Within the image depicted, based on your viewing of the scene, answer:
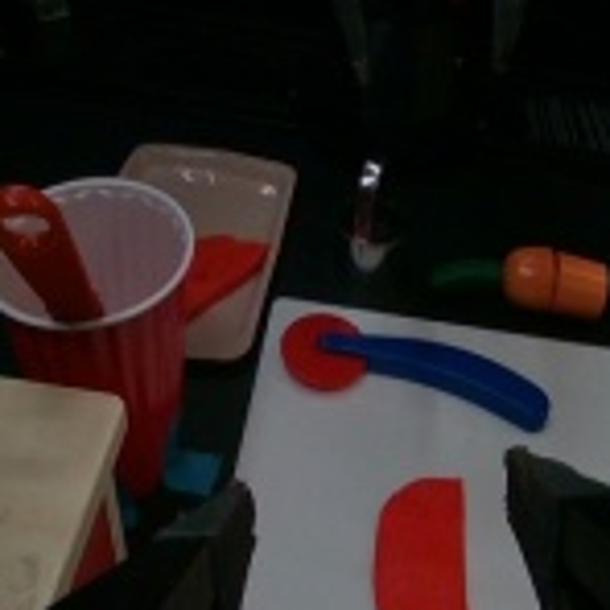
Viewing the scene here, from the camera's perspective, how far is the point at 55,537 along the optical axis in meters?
0.222

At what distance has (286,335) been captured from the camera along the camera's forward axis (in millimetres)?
455

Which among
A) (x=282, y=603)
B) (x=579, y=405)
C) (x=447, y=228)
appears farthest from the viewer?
(x=447, y=228)

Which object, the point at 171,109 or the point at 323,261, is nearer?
the point at 323,261

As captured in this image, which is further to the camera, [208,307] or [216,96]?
[216,96]

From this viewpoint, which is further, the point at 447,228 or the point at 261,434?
the point at 447,228

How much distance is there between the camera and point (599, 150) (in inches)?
24.98

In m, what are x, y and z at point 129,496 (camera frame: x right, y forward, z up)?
(-0.098, 0.370, -0.082)

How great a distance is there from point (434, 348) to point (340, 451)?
0.308 ft

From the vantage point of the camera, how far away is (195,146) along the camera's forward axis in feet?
2.077

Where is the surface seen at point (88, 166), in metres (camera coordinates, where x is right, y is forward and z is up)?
(-0.190, 0.604, 0.090)

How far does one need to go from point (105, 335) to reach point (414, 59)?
0.423 metres

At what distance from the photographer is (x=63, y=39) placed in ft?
2.697

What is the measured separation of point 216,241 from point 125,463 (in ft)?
0.662

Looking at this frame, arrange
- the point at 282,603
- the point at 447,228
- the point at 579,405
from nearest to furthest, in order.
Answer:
1. the point at 282,603
2. the point at 579,405
3. the point at 447,228

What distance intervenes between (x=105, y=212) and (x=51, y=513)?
18.1 centimetres

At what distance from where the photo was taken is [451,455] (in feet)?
1.305

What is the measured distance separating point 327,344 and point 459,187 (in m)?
0.227

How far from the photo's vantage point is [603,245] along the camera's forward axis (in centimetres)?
55.4

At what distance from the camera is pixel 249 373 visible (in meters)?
0.441

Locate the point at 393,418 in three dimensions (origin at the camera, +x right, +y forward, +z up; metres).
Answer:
(0.058, 0.416, -0.055)

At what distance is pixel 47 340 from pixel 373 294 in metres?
0.258

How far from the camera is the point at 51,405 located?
26.1 cm
